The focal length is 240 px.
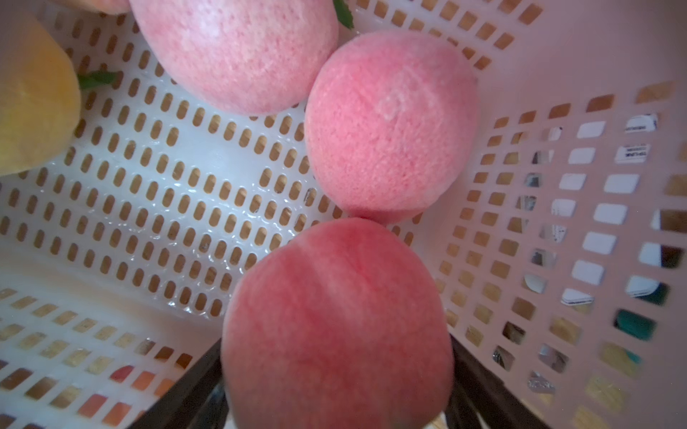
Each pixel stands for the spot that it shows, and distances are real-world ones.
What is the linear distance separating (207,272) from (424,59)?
150mm

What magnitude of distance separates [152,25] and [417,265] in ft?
0.383

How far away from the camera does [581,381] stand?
0.076m

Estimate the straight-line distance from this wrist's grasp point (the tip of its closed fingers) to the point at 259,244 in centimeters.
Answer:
7.7

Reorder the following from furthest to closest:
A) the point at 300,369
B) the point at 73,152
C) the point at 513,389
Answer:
the point at 73,152 > the point at 513,389 > the point at 300,369

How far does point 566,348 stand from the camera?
0.082m

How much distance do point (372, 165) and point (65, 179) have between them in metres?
0.176

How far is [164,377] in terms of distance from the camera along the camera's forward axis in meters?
0.118

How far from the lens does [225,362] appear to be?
7.3 centimetres

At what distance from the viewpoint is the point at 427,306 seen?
0.250ft

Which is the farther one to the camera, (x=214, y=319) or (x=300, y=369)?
(x=214, y=319)

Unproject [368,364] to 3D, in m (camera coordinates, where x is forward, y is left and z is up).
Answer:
(0.066, -0.009, -0.039)

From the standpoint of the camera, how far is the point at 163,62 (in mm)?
90

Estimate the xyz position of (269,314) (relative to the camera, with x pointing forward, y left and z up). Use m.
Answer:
(0.070, 0.019, -0.028)

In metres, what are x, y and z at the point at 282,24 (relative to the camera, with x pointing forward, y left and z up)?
(0.081, 0.018, 0.058)

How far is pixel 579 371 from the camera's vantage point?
77 millimetres

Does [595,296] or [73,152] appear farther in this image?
[73,152]

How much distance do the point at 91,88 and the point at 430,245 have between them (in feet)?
0.705

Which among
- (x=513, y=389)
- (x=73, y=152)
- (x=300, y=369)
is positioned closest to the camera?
(x=300, y=369)

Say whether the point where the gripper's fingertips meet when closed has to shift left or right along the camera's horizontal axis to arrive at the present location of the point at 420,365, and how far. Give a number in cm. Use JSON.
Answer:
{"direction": "right", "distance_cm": 2.4}

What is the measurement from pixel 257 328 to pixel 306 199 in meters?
0.088

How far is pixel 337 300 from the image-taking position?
70 mm

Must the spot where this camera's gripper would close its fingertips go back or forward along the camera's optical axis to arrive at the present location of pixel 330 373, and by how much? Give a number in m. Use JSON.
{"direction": "back", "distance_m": 0.032}

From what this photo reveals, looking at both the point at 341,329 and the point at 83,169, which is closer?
the point at 341,329

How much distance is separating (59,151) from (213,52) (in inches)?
4.39

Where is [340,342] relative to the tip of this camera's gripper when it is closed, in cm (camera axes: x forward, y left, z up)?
(-2.9, 0.0, 1.6)

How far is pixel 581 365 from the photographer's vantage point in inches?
3.03
